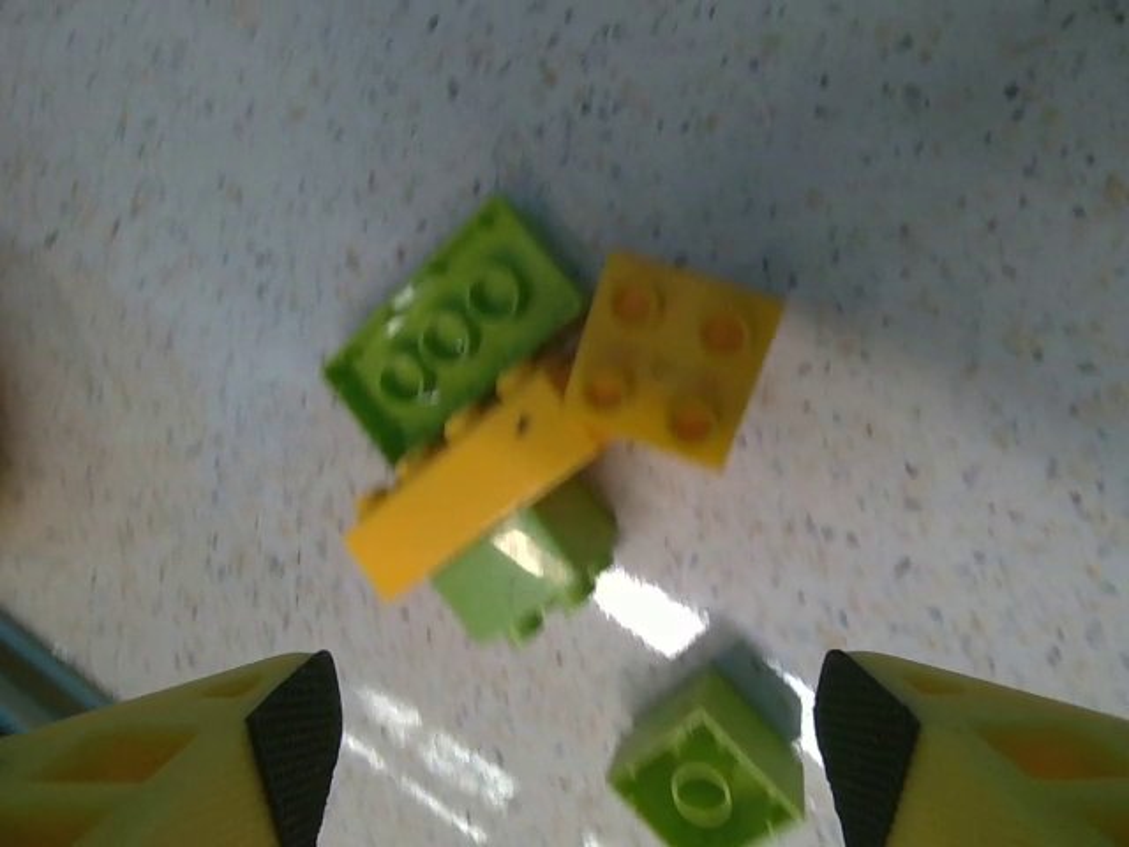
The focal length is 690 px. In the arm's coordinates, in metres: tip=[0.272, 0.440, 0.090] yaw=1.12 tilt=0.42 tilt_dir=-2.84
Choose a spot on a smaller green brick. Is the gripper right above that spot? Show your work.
Smaller green brick: at (528, 562)
Spot straight below the gripper: (669, 525)
Gap right in the image ≈ -0.024 m
Gap up in the image ≈ -0.001 m
Image right, in the arm's axes = (cos(yaw), sin(yaw)) = (cos(1.12), sin(1.12)) = (0.436, 0.900)
Image up, in the arm's axes = (-sin(yaw), cos(yaw)) = (-0.900, 0.436)
Move = gap right × image right + gap up × image up = -0.024 × (0.436, 0.900) + (-0.001) × (-0.900, 0.436) = (-0.010, -0.022) m
Goal = tip + move = (0.272, 0.440) + (-0.010, -0.022) = (0.262, 0.418) m
Length of the move = √((-0.010)² + (-0.022)²) = 0.024 m
Lined up (within 0.02 m)? 0.024 ≥ 0.02, so no
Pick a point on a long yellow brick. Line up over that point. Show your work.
Long yellow brick: at (468, 494)
Spot straight below the gripper: (669, 525)
Gap right in the image ≈ -0.037 m
Gap up in the image ≈ 0.013 m
Image right, in the arm's axes = (cos(yaw), sin(yaw)) = (cos(1.12), sin(1.12)) = (0.436, 0.900)
Image up, in the arm's axes = (-sin(yaw), cos(yaw)) = (-0.900, 0.436)
Move = gap right × image right + gap up × image up = -0.037 × (0.436, 0.900) + 0.013 × (-0.900, 0.436) = (-0.028, -0.028) m
Goal = tip + move = (0.272, 0.440) + (-0.028, -0.028) = (0.244, 0.412) m
Length of the move = √((-0.028)² + (-0.028)²) = 0.040 m
Lined up before the move (within 0.02 m)? 0.040 ≥ 0.02, so no
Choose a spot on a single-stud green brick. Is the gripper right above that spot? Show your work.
Single-stud green brick: at (708, 775)
Spot straight below the gripper: (669, 525)
Gap right in the image ≈ 0.013 m
Gap up in the image ≈ -0.052 m
Image right, in the arm's axes = (cos(yaw), sin(yaw)) = (cos(1.12), sin(1.12)) = (0.436, 0.900)
Image up, in the arm's axes = (-sin(yaw), cos(yaw)) = (-0.900, 0.436)
Move = gap right × image right + gap up × image up = 0.013 × (0.436, 0.900) + (-0.052) × (-0.900, 0.436) = (0.052, -0.011) m
Goal = tip + move = (0.272, 0.440) + (0.052, -0.011) = (0.324, 0.429) m
Length of the move = √(0.052² + (-0.011)²) = 0.053 m
Lined up (within 0.02 m)? 0.053 ≥ 0.02, so no
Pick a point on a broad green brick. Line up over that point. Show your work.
Broad green brick: at (457, 352)
Spot straight below the gripper: (669, 525)
Gap right in the image ≈ -0.048 m
Gap up in the image ≈ 0.041 m
Image right, in the arm's axes = (cos(yaw), sin(yaw)) = (cos(1.12), sin(1.12)) = (0.436, 0.900)
Image up, in the arm's axes = (-sin(yaw), cos(yaw)) = (-0.900, 0.436)
Move = gap right × image right + gap up × image up = -0.048 × (0.436, 0.900) + 0.041 × (-0.900, 0.436) = (-0.058, -0.025) m
Goal = tip + move = (0.272, 0.440) + (-0.058, -0.025) = (0.214, 0.415) m
Length of the move = √((-0.058)² + (-0.025)²) = 0.063 m
Lined up before the move (within 0.02 m)? 0.063 ≥ 0.02, so no
